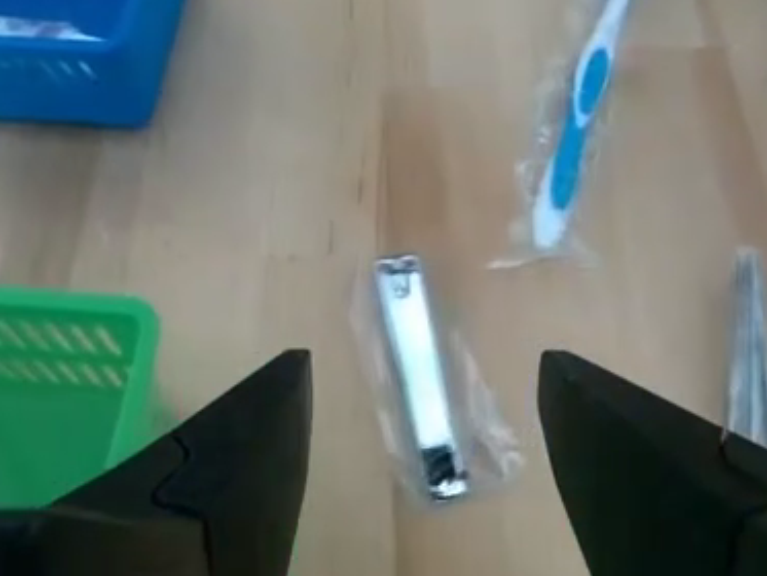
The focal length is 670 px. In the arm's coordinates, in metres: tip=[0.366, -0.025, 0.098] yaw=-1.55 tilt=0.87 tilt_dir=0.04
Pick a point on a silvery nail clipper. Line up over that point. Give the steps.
Silvery nail clipper: pixel (418, 381)
Where the gripper would land: (415, 504)
Error right in the picture ≈ 0.003 m
Error up in the picture ≈ 0.035 m
Picture right, in the arm's axes = (cos(yaw), sin(yaw)) = (cos(-1.55), sin(-1.55)) = (0.021, -1.000)
Picture up, in the arm's axes = (-sin(yaw), cos(yaw)) = (1.000, 0.021)
Move = error right × picture right + error up × picture up = 0.003 × (0.021, -1.000) + 0.035 × (1.000, 0.021) = (0.035, -0.002) m
Goal = tip + move = (0.366, -0.025) + (0.035, -0.002) = (0.401, -0.027) m
Distance to move = √(0.035² + (-0.002)²) = 0.035 m
Lined up already (within 0.02 m)? 0.035 ≥ 0.02, so no
